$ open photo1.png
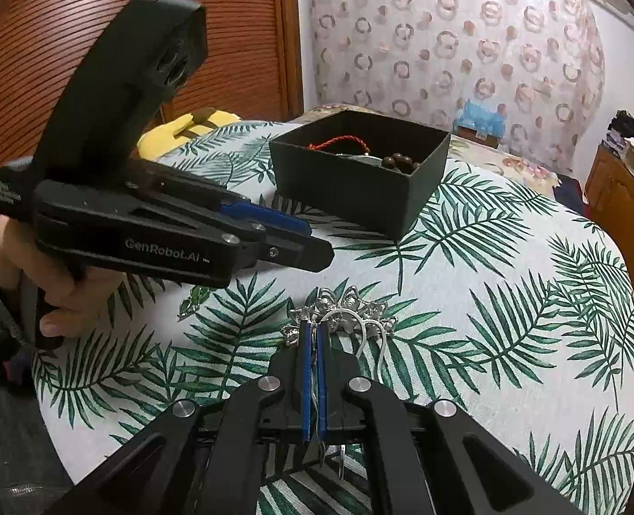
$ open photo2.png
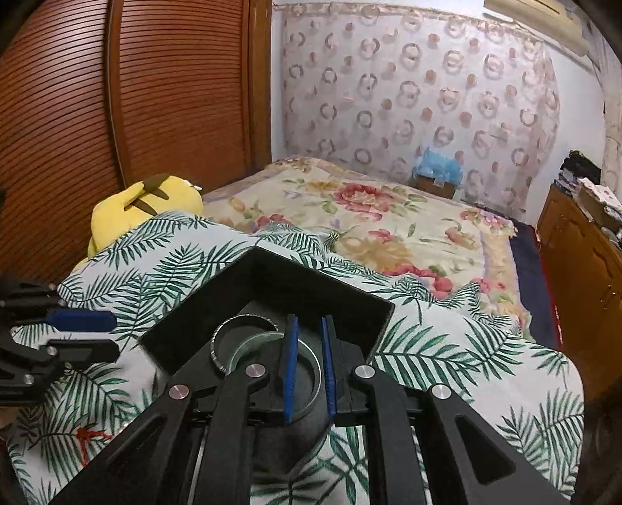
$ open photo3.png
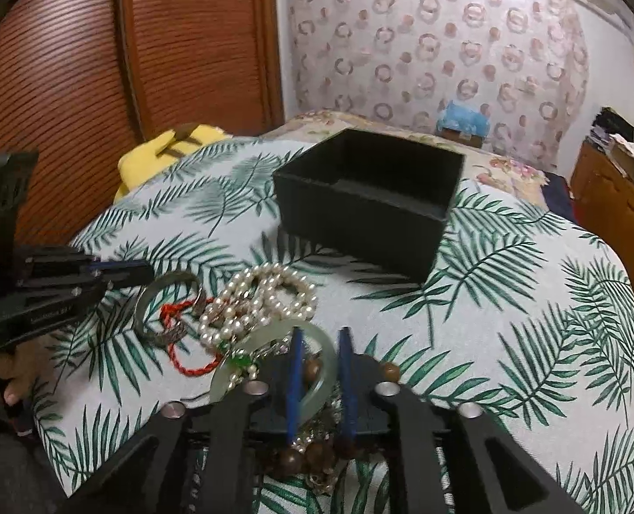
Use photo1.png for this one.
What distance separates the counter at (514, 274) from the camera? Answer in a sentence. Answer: The photo places the counter at (514, 274) at a depth of 17.0 centimetres.
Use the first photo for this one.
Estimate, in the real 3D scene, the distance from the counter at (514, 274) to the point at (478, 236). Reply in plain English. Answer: Straight-line distance, the counter at (514, 274) to the point at (478, 236): 4.8 centimetres.
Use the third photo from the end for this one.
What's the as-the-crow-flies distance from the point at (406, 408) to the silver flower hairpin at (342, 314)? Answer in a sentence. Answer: distance from the point at (406, 408) to the silver flower hairpin at (342, 314) is roughly 8.2 centimetres
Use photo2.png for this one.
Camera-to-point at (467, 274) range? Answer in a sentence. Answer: The distance from the camera to the point at (467, 274) comes out to 67.8 centimetres.
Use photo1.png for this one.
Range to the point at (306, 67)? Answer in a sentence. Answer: Relative to the camera, the point at (306, 67) sits at a depth of 193.0 centimetres.
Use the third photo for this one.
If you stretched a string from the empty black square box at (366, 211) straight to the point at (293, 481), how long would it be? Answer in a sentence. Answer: The real-world distance between the empty black square box at (366, 211) and the point at (293, 481) is approximately 16.1 centimetres.
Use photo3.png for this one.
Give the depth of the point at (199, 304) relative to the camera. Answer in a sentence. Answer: Looking through the camera, the point at (199, 304) is about 17.8 centimetres away.
